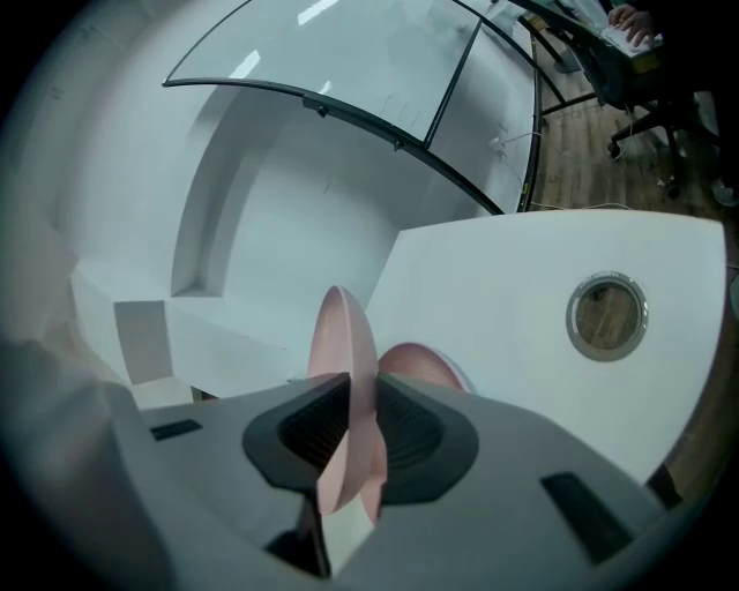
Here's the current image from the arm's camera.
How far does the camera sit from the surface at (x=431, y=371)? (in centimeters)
Its depth is about 19.3 cm.
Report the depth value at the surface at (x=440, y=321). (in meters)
Its depth is about 0.251 m.
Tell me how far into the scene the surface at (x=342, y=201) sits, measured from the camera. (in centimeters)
About 64.9 cm from the camera.
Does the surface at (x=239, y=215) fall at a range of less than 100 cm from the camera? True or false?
True.
